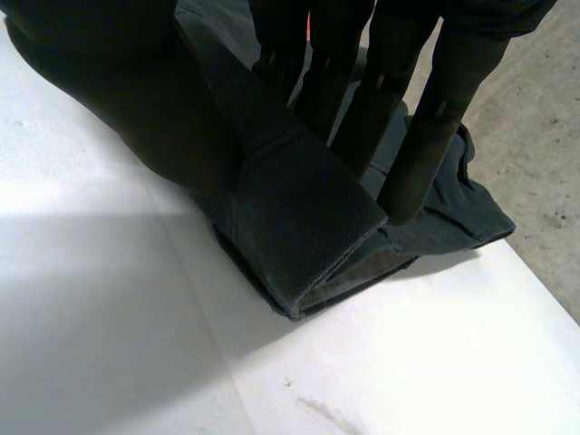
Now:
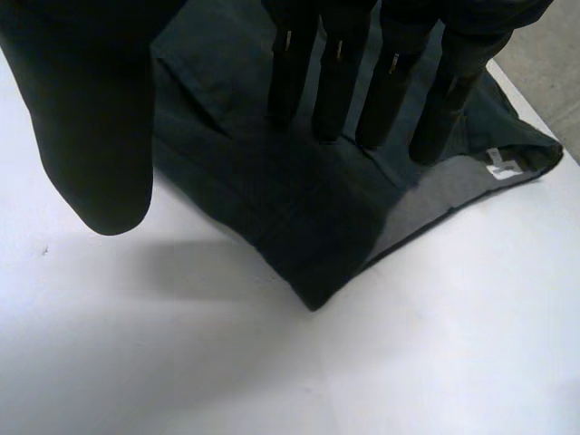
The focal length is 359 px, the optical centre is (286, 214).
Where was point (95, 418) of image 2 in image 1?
out of view
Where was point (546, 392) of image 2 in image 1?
out of view
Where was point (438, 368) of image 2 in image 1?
out of view
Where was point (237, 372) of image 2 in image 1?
out of view
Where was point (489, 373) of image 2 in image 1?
out of view
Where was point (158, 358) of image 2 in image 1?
out of view
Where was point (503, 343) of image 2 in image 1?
out of view
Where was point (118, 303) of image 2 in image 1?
out of view
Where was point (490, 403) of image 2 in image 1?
out of view
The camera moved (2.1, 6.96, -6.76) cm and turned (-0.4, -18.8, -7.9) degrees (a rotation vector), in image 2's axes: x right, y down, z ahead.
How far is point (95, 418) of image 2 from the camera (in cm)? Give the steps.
Same point in image 1: out of view, so can't triangulate
Depth ≈ 10.5 cm
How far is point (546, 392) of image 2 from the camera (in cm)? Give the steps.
Same point in image 1: out of view, so can't triangulate
Depth ≈ 20.7 cm
